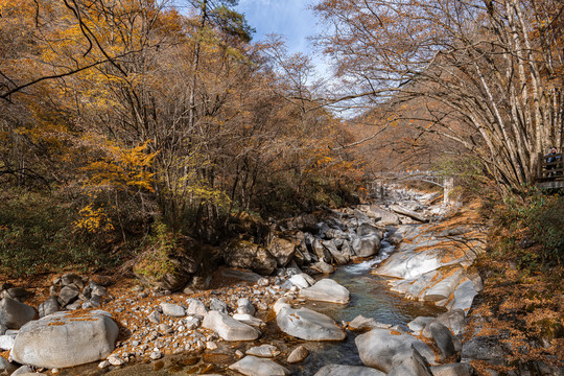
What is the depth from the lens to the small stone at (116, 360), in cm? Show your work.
Edge pixels: (107, 359), (124, 360)
True size across the view ≈ 29.6 cm
Size in the image = sqrt((124 - 107)^2 + (360 - 359)^2) = 17 px
Focal length ≈ 300 px
Distance = focal length * true size / size in the image = 300 * 29.6 / 17 = 522.4 cm
